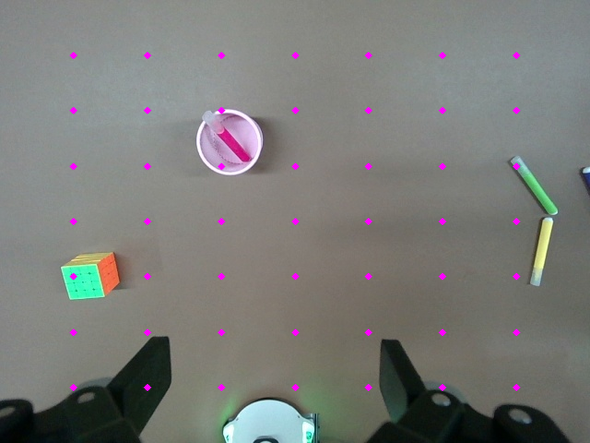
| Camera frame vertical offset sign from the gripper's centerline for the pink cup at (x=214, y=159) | up |
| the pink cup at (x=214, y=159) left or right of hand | left |
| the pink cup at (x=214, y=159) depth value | 54.3 cm |
